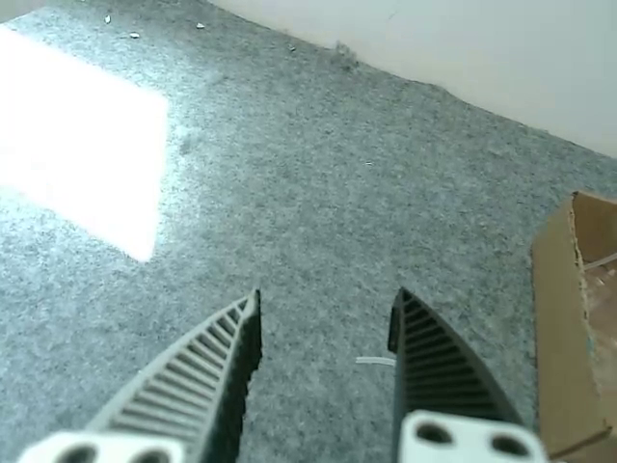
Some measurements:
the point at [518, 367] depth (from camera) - 30.3 cm
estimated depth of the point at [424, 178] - 40.2 cm
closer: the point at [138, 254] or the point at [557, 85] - the point at [138, 254]
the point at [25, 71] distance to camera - 42.1 cm
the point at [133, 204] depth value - 33.8 cm
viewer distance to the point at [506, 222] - 38.2 cm
